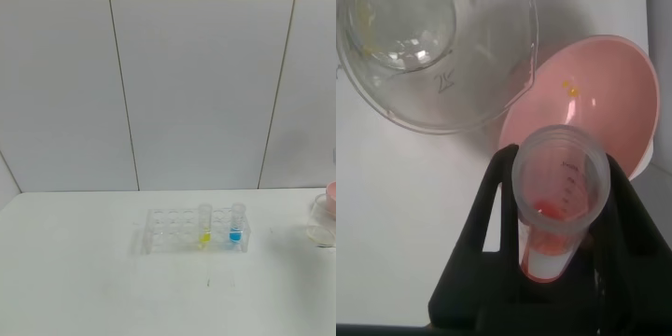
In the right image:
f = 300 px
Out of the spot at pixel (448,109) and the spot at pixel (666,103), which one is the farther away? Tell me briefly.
That would be the spot at pixel (666,103).
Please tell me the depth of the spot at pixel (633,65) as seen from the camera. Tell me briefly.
226 mm, roughly.
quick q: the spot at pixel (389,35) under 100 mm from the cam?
no
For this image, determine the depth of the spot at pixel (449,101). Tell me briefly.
Looks like 242 mm.
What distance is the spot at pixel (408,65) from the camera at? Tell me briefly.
216 mm, roughly.
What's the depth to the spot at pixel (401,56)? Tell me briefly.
211 mm.
